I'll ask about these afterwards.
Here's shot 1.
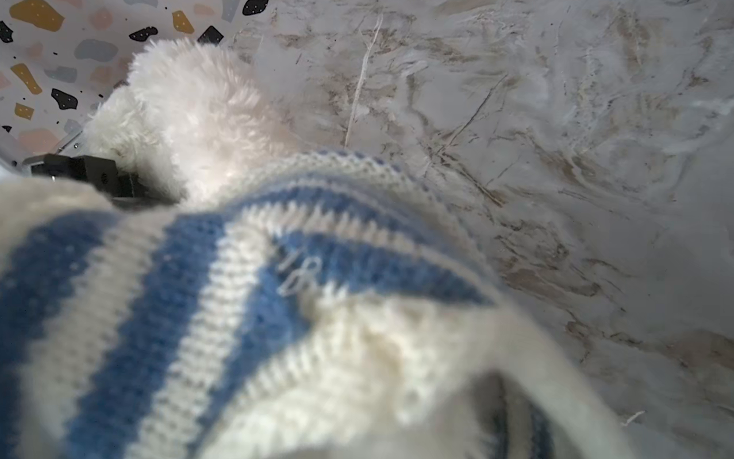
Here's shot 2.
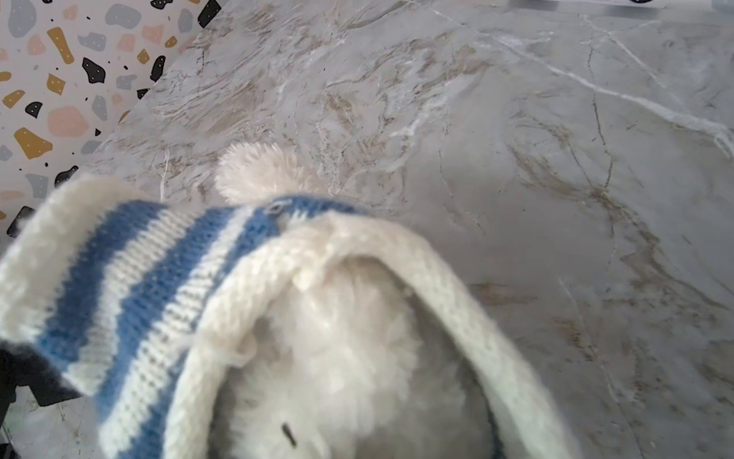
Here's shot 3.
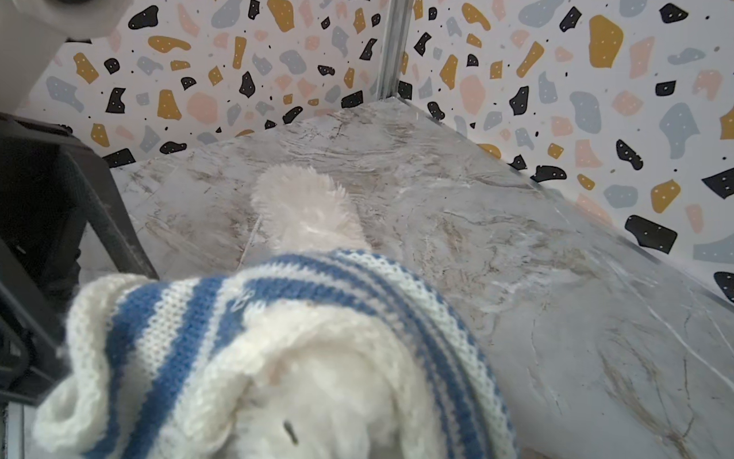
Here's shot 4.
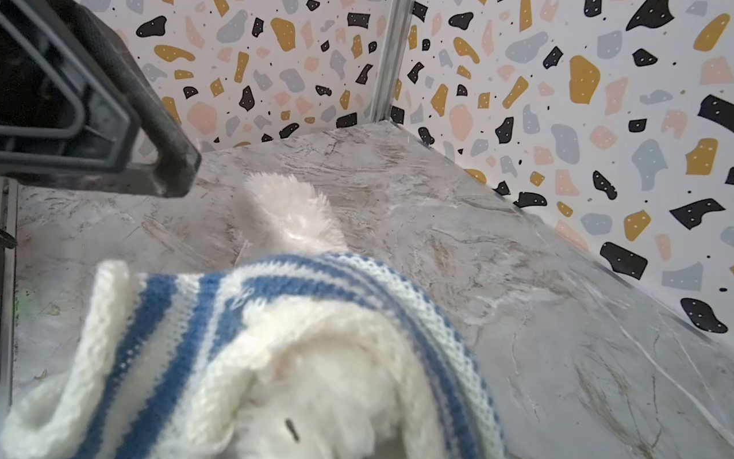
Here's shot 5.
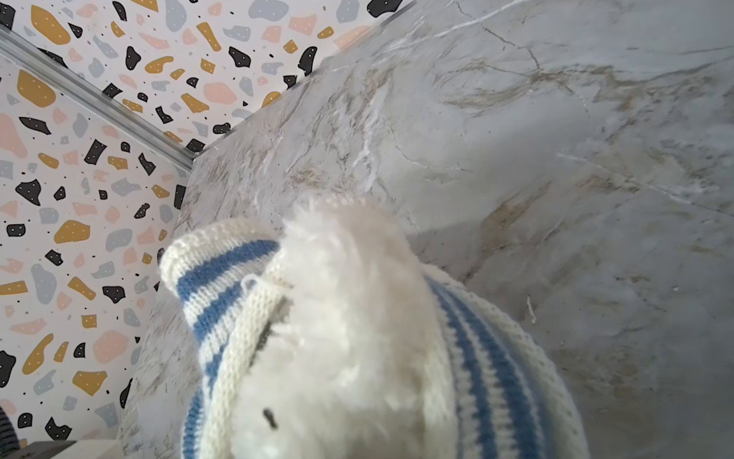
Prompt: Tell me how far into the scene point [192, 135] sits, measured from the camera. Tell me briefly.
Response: Point [192, 135] appears at a camera distance of 794 millimeters.

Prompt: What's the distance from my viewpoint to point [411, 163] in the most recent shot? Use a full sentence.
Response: Point [411, 163] in the most recent shot lies at roughly 419 millimeters from the camera.

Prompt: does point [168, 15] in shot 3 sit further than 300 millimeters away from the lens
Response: Yes

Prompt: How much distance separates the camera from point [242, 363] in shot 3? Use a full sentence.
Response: From the lens, point [242, 363] in shot 3 is about 69 millimeters away.

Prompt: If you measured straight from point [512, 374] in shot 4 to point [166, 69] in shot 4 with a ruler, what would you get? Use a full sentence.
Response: The vector from point [512, 374] in shot 4 to point [166, 69] in shot 4 has a length of 650 millimeters.

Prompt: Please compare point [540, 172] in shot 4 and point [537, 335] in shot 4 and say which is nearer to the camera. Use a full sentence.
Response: The nearer to the camera, of point [540, 172] in shot 4 and point [537, 335] in shot 4, is point [537, 335] in shot 4.

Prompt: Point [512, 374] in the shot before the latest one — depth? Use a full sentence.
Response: From the look of it, point [512, 374] in the shot before the latest one is 432 millimeters from the camera.

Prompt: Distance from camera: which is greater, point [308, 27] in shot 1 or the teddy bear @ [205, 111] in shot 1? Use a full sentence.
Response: Of point [308, 27] in shot 1 and the teddy bear @ [205, 111] in shot 1, the one sitting further away is point [308, 27] in shot 1.

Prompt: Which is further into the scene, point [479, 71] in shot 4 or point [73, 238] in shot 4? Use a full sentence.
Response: Of the two, point [479, 71] in shot 4 and point [73, 238] in shot 4, the farther is point [479, 71] in shot 4.

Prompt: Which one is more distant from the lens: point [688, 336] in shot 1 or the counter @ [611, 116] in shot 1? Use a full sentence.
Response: Of point [688, 336] in shot 1 and the counter @ [611, 116] in shot 1, the more remote from the camera is the counter @ [611, 116] in shot 1.

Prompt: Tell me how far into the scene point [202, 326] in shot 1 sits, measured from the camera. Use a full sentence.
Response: The distance between the lens and point [202, 326] in shot 1 is 67 millimeters.

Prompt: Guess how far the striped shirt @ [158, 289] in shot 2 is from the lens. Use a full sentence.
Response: The depth of the striped shirt @ [158, 289] in shot 2 is 79 millimeters.

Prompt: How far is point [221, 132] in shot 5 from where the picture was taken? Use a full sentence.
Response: Point [221, 132] in shot 5 has a depth from the camera of 786 millimeters.

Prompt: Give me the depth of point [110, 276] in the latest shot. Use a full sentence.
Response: The depth of point [110, 276] in the latest shot is 654 millimeters.

